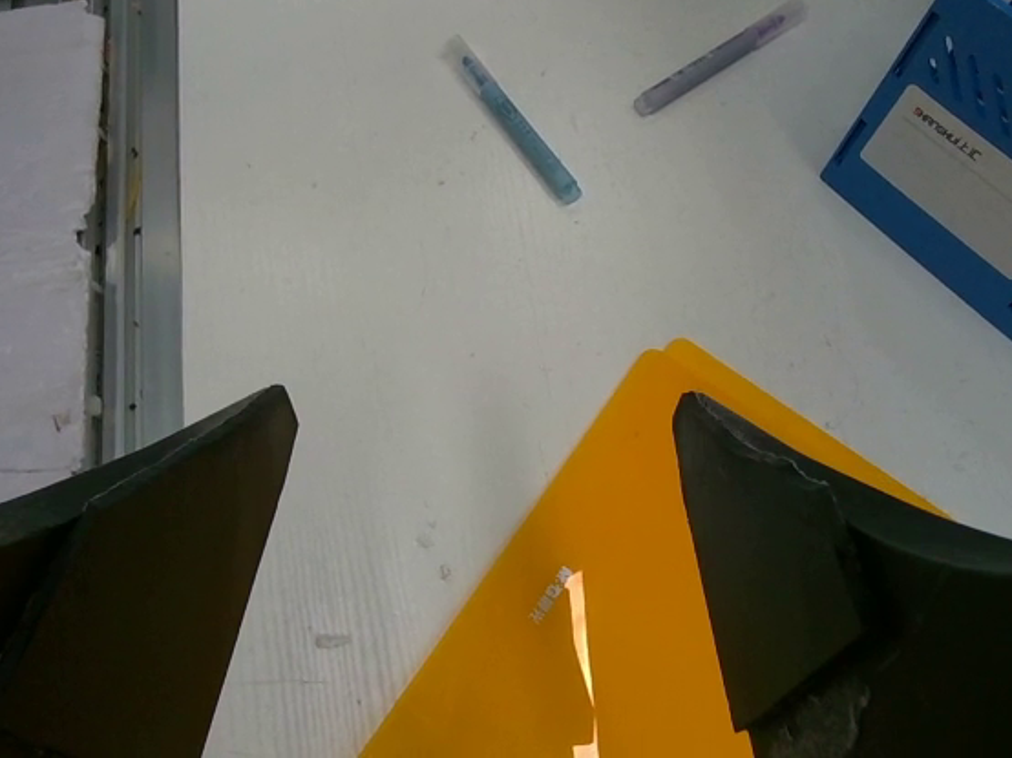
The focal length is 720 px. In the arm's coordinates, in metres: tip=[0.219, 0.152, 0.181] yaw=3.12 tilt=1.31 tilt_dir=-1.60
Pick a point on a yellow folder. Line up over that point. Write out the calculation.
Yellow folder: at (578, 652)
Where the gripper would land: (489, 532)
Error right in the image ≈ 0.036 m
Error up in the image ≈ -0.046 m
Image right, in the arm's axes = (cos(yaw), sin(yaw)) = (cos(3.12), sin(3.12)) = (-1.000, 0.022)
Image up, in the arm's axes = (-sin(yaw), cos(yaw)) = (-0.022, -1.000)
Move = error right × image right + error up × image up = 0.036 × (-1.000, 0.022) + (-0.046) × (-0.022, -1.000) = (-0.035, 0.047) m
Goal = tip + move = (0.219, 0.152) + (-0.035, 0.047) = (0.184, 0.199) m
Distance to move = √((-0.035)² + 0.047²) = 0.059 m
Already lined up (within 0.02 m)? 0.059 ≥ 0.02, so no
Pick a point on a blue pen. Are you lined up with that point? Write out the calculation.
Blue pen: at (550, 168)
Where the gripper would land: (489, 532)
Error right in the image ≈ 0.028 m
Error up in the image ≈ 0.179 m
Image right, in the arm's axes = (cos(yaw), sin(yaw)) = (cos(3.12), sin(3.12)) = (-1.000, 0.022)
Image up, in the arm's axes = (-sin(yaw), cos(yaw)) = (-0.022, -1.000)
Move = error right × image right + error up × image up = 0.028 × (-1.000, 0.022) + 0.179 × (-0.022, -1.000) = (-0.032, -0.178) m
Goal = tip + move = (0.219, 0.152) + (-0.032, -0.178) = (0.187, -0.026) m
Distance to move = √((-0.032)² + (-0.178)²) = 0.181 m
Lined up (within 0.02 m)? 0.181 ≥ 0.02, so no
